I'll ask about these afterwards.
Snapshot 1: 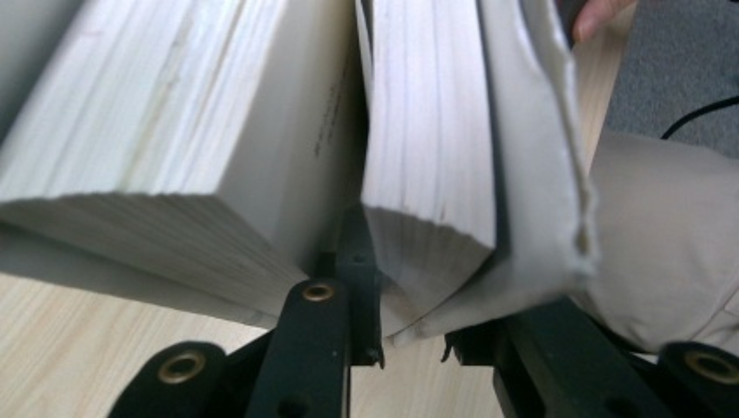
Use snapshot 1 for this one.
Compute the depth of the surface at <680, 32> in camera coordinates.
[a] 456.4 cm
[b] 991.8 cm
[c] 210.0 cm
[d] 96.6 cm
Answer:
[d]
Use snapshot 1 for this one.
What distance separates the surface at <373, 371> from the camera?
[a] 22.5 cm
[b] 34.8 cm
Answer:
[a]
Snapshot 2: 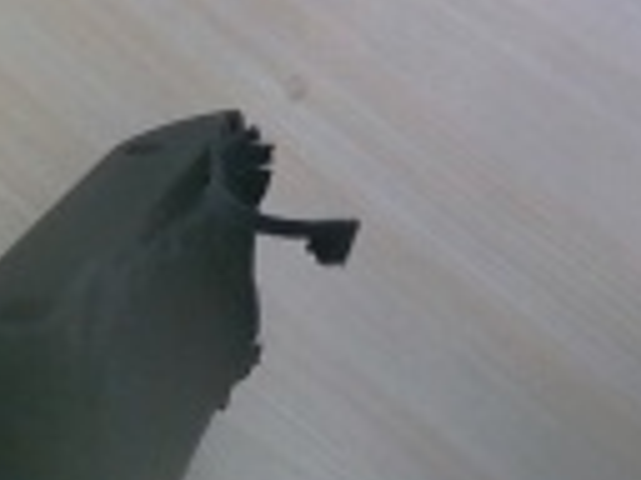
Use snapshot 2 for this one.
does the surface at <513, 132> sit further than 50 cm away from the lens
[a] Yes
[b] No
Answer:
[b]
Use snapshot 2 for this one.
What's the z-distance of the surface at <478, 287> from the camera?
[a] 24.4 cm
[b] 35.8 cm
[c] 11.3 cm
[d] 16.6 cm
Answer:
[a]
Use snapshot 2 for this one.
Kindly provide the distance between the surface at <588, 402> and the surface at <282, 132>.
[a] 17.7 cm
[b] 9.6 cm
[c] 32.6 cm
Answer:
[b]
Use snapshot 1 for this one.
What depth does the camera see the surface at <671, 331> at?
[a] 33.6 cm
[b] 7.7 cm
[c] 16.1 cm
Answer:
[a]
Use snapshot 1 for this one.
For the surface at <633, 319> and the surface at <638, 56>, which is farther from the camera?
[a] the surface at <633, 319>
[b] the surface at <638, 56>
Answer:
[b]
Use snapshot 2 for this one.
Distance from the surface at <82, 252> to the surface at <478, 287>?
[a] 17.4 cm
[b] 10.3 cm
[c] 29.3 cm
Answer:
[a]
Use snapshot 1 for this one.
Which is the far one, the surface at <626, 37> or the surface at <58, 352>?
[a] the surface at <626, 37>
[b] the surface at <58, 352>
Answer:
[a]
